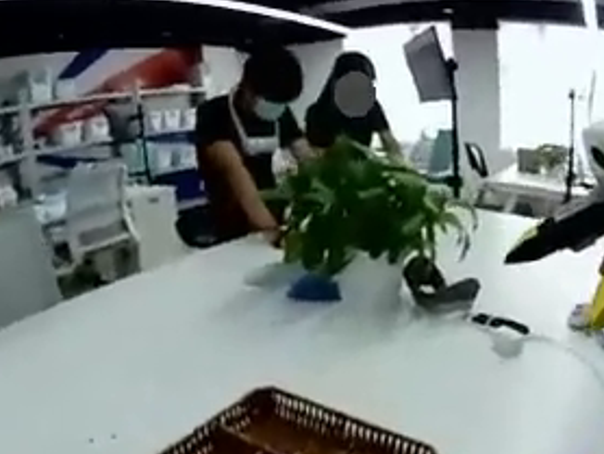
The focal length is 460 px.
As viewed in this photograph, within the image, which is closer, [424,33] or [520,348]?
[520,348]

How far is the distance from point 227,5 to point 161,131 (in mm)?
1857

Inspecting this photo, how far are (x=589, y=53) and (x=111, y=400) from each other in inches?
222.06

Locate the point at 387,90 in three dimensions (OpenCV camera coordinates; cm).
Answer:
(111.4, -180.7, 573.4)

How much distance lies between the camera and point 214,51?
6095 millimetres

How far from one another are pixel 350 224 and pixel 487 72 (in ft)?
17.258

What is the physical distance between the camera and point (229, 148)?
1.634m

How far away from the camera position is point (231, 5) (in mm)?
4494

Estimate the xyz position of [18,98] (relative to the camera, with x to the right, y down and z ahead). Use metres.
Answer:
(-3.059, -1.636, 4.340)

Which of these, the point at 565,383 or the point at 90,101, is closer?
the point at 565,383

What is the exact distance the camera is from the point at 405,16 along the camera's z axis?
5.400m

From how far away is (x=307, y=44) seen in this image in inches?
252.35

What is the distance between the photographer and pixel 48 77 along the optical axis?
453.3cm

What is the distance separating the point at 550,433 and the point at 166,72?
6.052 meters

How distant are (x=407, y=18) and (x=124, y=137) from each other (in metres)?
3.827

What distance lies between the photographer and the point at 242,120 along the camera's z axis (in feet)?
5.571

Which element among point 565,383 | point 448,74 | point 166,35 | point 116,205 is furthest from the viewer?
point 166,35

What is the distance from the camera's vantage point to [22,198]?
4664mm

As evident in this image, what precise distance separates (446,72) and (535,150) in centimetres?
239.3

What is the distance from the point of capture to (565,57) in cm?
446.7

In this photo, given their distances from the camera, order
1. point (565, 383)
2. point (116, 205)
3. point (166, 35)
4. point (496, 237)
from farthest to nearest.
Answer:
point (166, 35) > point (116, 205) > point (496, 237) > point (565, 383)

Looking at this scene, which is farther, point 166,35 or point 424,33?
point 166,35

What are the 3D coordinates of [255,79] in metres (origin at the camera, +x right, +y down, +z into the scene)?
(-0.153, -0.535, 1.585)
